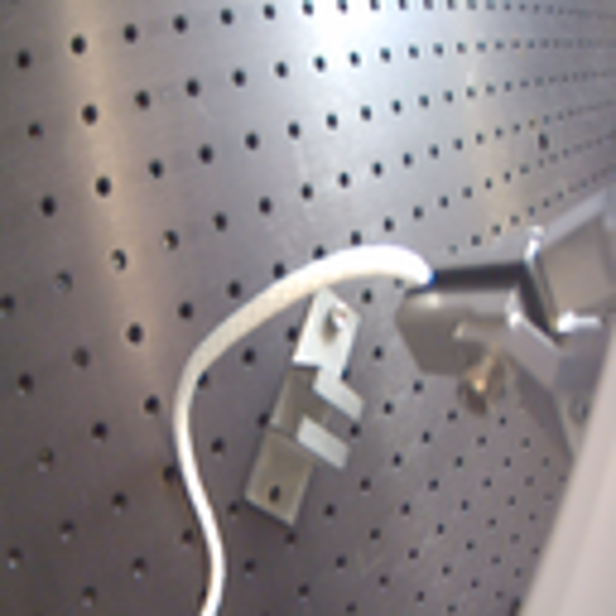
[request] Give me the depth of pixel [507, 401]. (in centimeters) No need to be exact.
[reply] Depth: 35 centimeters.
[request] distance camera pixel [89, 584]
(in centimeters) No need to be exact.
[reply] It's about 19 centimeters away.
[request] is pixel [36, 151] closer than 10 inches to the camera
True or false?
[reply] True.
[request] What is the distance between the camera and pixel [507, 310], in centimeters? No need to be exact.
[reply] Roughly 11 centimeters.
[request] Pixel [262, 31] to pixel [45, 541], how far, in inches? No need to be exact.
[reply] Estimated: 8 inches.
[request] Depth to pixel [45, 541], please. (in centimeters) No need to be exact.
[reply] 18 centimeters.
